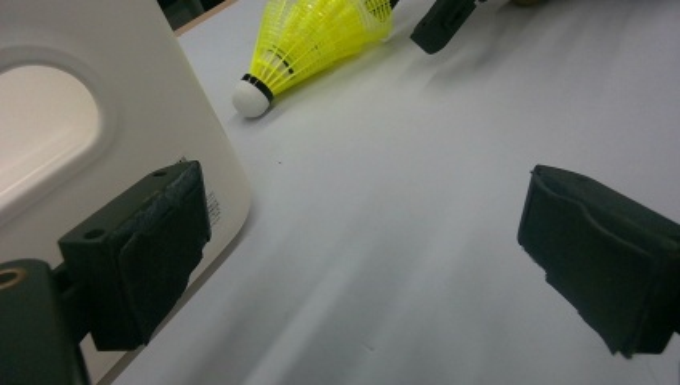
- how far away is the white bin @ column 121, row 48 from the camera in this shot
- 4.1 in
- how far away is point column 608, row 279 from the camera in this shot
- 2.6 in
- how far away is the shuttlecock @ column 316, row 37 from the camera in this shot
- 9.8 in
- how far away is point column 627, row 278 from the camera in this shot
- 2.4 in
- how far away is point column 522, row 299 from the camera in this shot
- 5.2 in
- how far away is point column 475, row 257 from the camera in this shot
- 5.8 in
